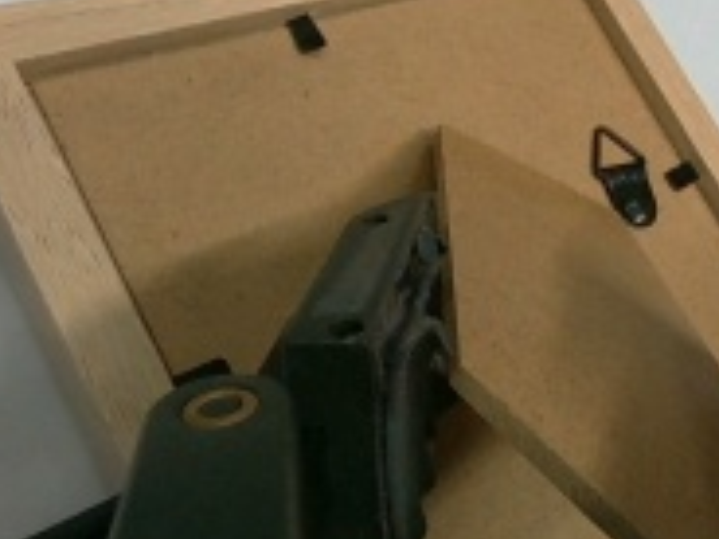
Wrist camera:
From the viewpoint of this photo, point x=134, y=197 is 5 in away.
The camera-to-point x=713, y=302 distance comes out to 6 in.
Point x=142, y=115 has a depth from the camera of 5 in.
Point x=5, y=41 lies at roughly 5 in from the camera.
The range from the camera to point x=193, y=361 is 5 in.
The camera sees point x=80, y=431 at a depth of 5 in.
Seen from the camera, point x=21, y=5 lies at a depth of 5 in.
